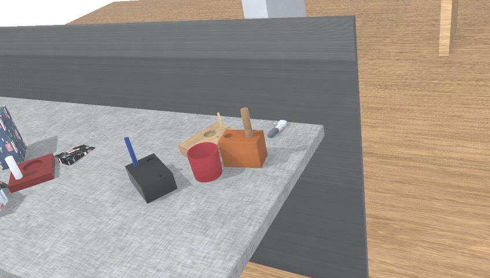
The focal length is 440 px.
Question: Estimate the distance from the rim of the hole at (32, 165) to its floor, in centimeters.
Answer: 0.7 centimeters

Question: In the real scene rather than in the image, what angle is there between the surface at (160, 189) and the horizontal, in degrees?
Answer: 90°

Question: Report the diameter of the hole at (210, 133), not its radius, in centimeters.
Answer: 2.8 centimeters

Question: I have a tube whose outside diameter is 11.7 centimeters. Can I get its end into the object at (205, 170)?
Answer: No

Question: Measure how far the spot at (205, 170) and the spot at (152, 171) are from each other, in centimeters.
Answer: 10.5 centimeters

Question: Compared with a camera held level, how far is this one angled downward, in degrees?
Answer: 31°

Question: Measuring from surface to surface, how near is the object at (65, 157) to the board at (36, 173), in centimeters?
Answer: 0.5 centimeters

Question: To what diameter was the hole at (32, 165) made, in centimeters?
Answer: 4.6 centimeters

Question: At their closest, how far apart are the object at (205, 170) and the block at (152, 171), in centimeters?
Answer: 3.8 centimeters

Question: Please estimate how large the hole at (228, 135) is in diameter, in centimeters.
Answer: 1.7 centimeters

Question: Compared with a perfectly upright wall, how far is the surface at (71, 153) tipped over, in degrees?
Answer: 77°

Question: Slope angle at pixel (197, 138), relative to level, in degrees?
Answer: 0°

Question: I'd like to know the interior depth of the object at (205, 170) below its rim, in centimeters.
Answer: 5.1 centimeters

